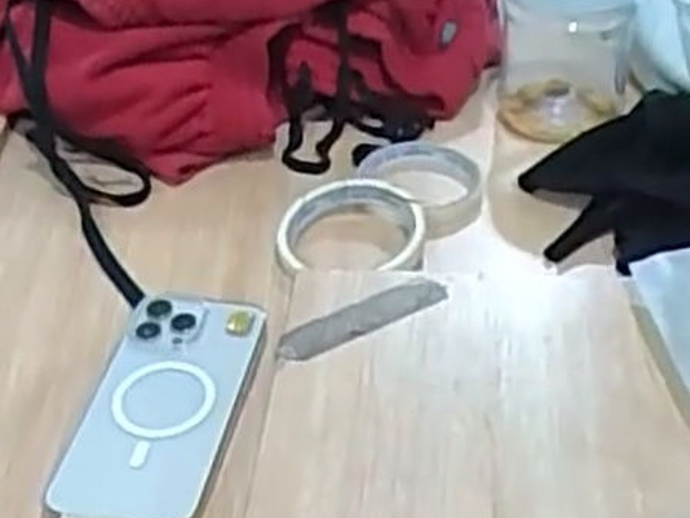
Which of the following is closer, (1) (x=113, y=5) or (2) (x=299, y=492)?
(2) (x=299, y=492)

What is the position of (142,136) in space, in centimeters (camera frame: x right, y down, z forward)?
(-14.1, -8.6, 78.6)

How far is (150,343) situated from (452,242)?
0.686ft

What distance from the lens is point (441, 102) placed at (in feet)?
2.77

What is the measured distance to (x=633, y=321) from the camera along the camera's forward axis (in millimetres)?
603

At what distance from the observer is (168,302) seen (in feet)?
2.16

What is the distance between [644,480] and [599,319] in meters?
0.11

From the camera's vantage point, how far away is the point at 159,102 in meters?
0.78

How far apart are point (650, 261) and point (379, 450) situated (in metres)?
0.19

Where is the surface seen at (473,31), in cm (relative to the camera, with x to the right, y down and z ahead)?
(9.7, -17.1, 82.6)

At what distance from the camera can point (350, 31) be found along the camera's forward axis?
83.0cm

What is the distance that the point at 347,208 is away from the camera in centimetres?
74.7

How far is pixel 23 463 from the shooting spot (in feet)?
1.93

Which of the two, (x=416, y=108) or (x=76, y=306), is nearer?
(x=76, y=306)

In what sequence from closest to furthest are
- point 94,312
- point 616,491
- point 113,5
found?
1. point 616,491
2. point 94,312
3. point 113,5

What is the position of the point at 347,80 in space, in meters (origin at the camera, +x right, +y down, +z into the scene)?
(0.002, -0.132, 0.819)

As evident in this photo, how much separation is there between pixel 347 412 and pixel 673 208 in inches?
10.91

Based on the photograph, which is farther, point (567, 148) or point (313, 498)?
point (567, 148)

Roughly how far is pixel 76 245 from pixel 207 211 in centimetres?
9.0

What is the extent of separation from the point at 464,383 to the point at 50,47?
422 millimetres

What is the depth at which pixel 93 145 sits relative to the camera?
2.619 feet

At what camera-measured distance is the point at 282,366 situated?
0.58 metres

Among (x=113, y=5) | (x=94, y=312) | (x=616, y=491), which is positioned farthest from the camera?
(x=113, y=5)
